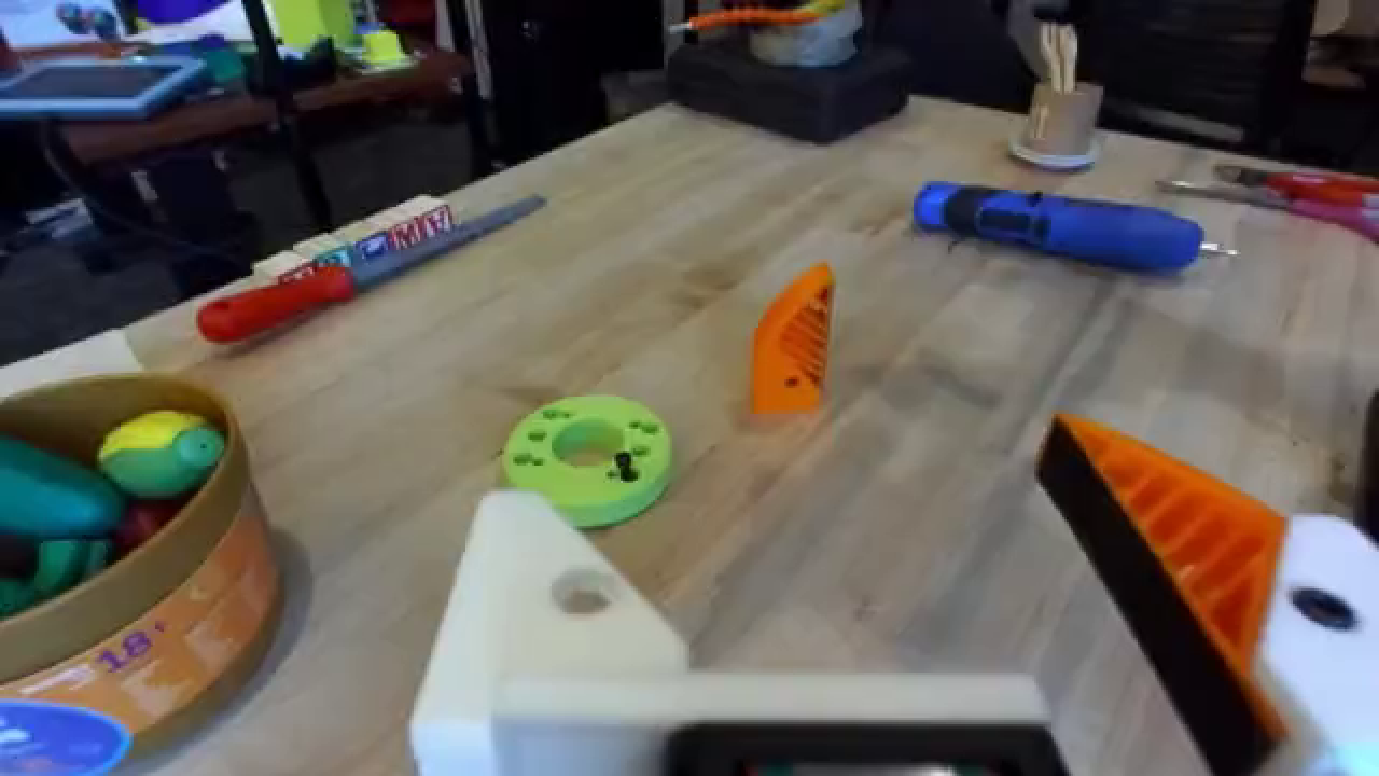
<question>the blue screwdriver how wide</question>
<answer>4.5 cm</answer>
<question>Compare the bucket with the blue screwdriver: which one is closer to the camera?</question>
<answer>the bucket</answer>
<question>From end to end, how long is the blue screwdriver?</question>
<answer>23.3 cm</answer>
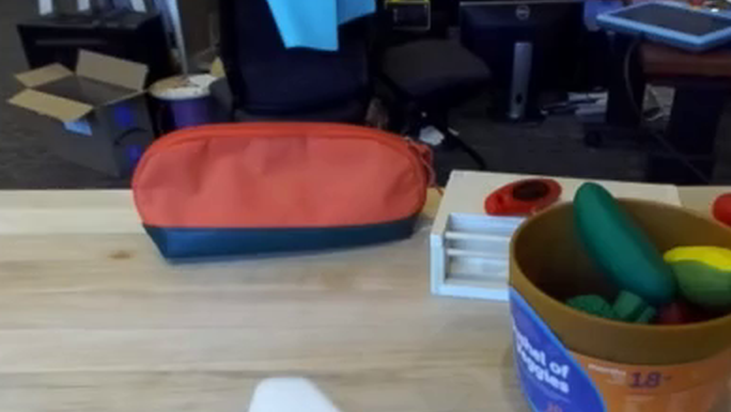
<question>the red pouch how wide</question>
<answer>10.4 cm</answer>
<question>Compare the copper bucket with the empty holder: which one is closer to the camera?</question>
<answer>the copper bucket</answer>
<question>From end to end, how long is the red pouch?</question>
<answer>23.9 cm</answer>
